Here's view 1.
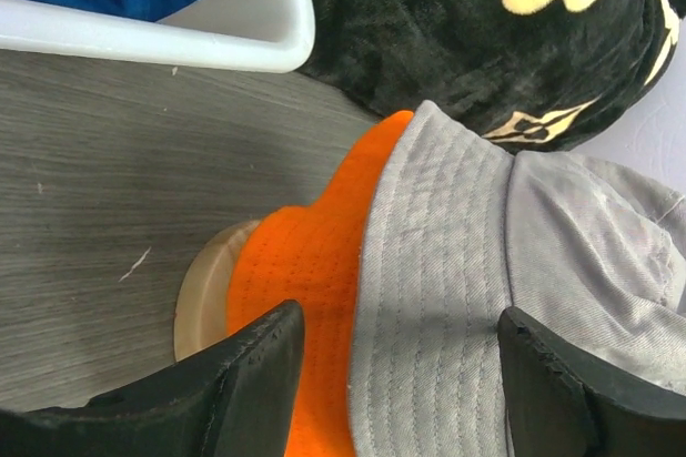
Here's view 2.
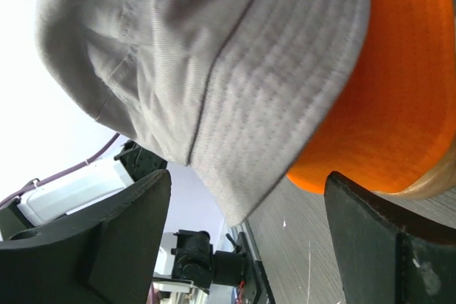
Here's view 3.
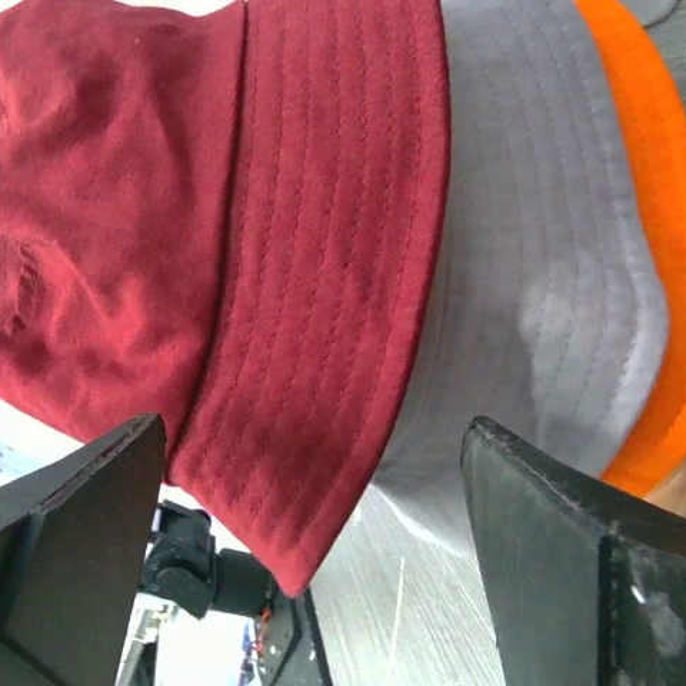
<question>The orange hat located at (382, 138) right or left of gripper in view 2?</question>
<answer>right</answer>
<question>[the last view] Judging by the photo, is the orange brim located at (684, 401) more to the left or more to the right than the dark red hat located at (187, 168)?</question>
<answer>right</answer>
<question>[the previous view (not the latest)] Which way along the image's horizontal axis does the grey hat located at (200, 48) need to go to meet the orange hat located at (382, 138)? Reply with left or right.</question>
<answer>right</answer>
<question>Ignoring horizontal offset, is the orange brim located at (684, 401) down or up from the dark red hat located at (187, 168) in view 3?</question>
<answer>down</answer>
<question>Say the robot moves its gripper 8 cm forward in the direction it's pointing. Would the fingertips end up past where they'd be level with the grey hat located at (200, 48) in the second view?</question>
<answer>Yes.</answer>
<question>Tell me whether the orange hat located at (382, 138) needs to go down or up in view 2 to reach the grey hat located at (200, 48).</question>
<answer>up</answer>
